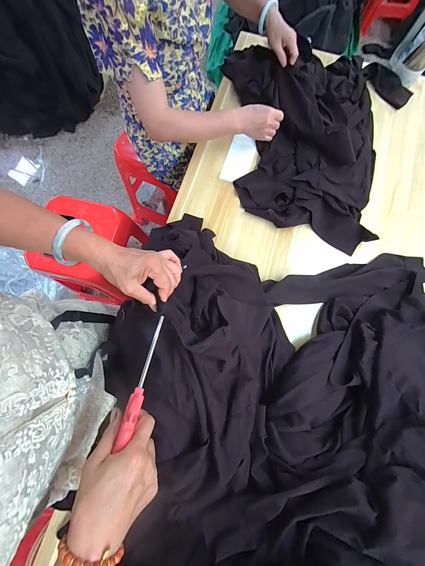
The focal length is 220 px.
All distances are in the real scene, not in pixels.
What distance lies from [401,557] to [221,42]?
2435mm

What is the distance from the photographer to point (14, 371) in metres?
0.22

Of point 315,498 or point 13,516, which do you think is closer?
point 13,516

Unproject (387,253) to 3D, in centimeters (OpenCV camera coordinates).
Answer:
(46.0, -7.8, 58.4)

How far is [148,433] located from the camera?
0.916ft

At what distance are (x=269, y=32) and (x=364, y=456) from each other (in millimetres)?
1019

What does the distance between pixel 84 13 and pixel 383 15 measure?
2.19 metres

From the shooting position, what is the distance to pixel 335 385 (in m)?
0.46

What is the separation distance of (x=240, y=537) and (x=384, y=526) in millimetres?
215

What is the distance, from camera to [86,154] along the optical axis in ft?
4.59

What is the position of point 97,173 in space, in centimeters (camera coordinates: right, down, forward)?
(-71.0, -68.1, 137.7)

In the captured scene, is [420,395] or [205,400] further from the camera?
[420,395]

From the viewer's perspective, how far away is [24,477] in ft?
0.69

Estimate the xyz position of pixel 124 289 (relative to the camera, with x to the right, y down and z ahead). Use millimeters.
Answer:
(-127, 9, 320)

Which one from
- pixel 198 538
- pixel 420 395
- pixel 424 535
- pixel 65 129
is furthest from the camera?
pixel 65 129

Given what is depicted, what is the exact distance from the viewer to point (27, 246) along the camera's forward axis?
308 mm

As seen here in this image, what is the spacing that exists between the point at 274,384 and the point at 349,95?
2.656 ft

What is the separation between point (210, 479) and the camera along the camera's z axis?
0.36m

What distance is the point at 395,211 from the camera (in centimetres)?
60.7

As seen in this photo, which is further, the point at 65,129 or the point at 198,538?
the point at 65,129

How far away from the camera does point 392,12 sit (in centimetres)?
147.8

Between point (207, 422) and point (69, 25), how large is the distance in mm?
1807

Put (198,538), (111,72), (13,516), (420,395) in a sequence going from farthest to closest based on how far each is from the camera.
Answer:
(111,72)
(420,395)
(198,538)
(13,516)
